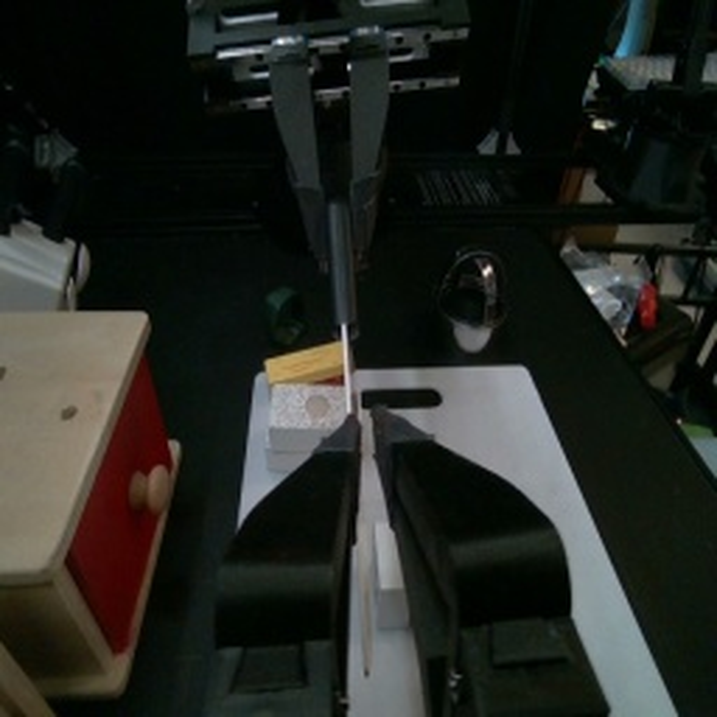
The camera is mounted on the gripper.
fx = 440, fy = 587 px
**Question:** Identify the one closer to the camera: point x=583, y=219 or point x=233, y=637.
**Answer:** Point x=233, y=637.

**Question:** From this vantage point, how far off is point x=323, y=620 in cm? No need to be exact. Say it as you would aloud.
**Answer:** Seven centimetres.

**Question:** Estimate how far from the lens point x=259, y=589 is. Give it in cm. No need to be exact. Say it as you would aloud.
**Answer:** Seven centimetres.

